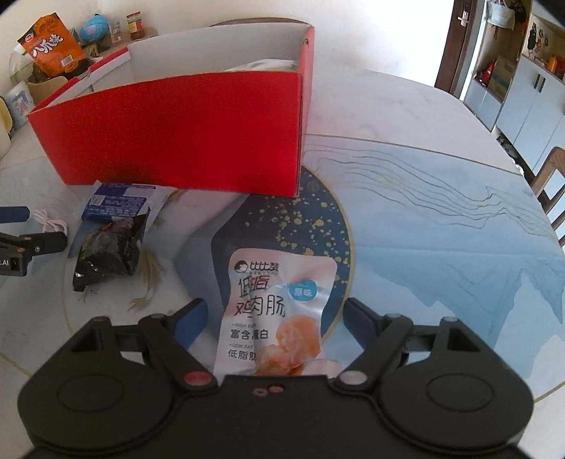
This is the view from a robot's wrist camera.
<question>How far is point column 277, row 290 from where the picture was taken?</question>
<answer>That's 15.2cm.</answer>
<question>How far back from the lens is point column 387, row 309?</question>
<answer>Looks like 16.0cm.</answer>
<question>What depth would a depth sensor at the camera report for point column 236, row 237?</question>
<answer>Estimated at 19.3cm.</answer>
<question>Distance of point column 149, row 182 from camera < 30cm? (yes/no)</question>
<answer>Yes</answer>
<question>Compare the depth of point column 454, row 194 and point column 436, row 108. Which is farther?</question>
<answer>Point column 436, row 108 is farther.</answer>
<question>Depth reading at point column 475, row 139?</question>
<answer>Around 29.7cm.</answer>
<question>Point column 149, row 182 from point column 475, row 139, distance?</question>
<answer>Looks like 44.3cm.</answer>
